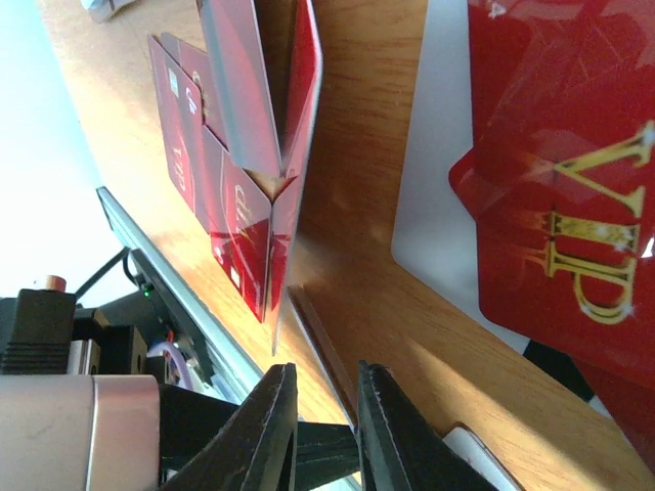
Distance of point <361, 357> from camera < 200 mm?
Yes.
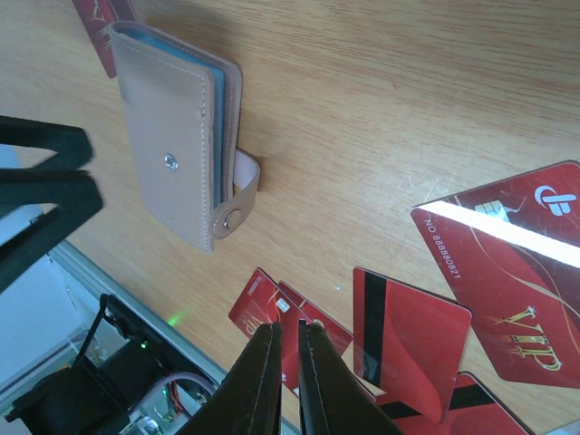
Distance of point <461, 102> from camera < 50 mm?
No.
